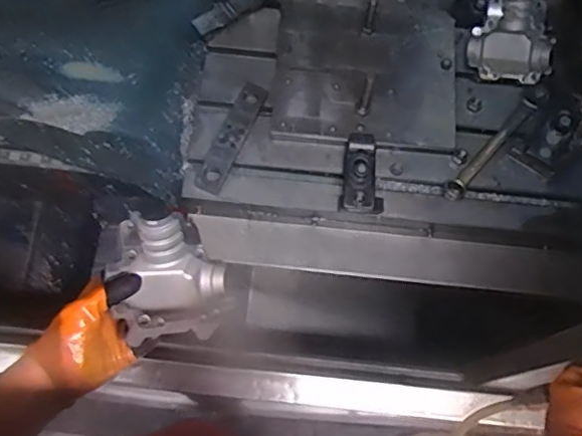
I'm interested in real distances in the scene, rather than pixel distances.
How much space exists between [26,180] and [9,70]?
0.225 metres

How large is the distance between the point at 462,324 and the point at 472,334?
2.3cm

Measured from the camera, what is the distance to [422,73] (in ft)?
3.322

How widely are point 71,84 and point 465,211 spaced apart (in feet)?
2.683

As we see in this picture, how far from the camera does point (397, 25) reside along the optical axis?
103.6cm

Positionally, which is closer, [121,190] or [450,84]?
[450,84]

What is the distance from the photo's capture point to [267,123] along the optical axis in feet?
3.220

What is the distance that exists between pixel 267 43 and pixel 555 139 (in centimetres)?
51.6

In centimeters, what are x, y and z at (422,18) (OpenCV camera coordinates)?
(23.1, -35.0, 105.1)

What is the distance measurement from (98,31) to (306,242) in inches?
26.10

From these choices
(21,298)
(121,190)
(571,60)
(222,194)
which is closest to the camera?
(222,194)

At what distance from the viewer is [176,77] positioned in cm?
114.9

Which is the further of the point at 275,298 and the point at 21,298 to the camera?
the point at 21,298

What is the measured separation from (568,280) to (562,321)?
0.077 meters

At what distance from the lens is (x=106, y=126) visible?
3.887 feet

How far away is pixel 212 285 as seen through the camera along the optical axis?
70.7cm

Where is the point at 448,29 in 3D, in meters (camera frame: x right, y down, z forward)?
(0.275, -0.328, 1.043)

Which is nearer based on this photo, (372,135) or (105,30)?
(372,135)

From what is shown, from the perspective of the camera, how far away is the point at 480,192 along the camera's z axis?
96.5cm

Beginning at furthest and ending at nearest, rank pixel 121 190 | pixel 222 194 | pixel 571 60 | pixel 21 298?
pixel 21 298
pixel 121 190
pixel 571 60
pixel 222 194

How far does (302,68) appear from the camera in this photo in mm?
1016

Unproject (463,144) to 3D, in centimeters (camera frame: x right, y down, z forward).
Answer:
(28.5, -12.2, 98.7)

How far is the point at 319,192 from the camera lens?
0.961 m
